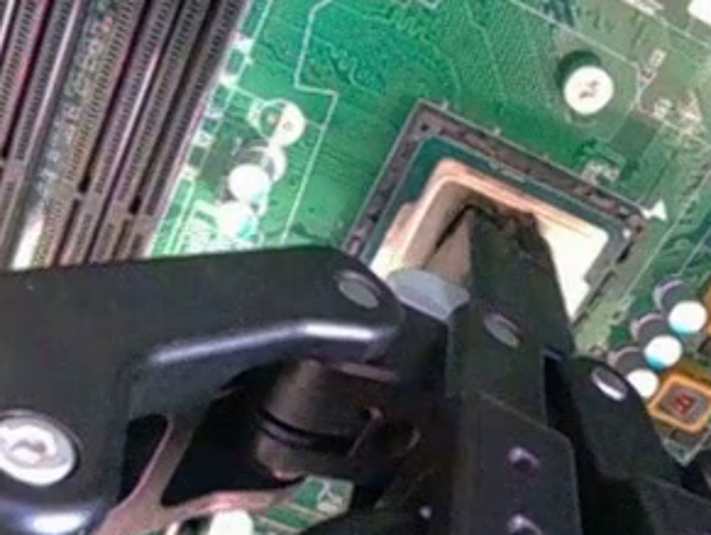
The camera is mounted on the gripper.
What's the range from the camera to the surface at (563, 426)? ~11.4 centimetres
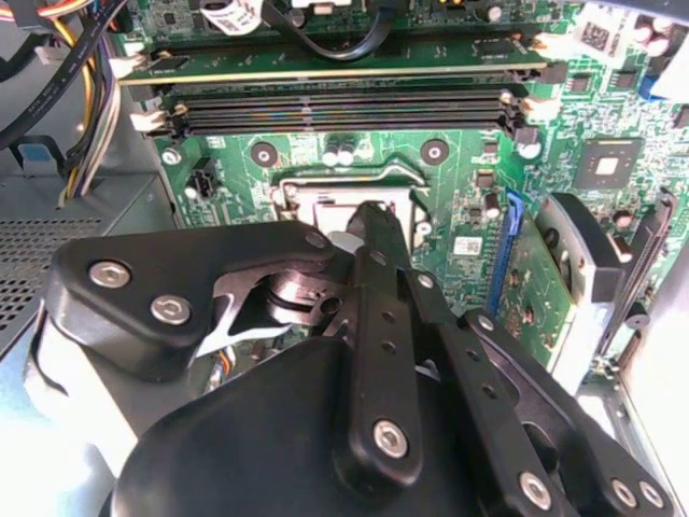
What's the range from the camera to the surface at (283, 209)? ~20.4 centimetres
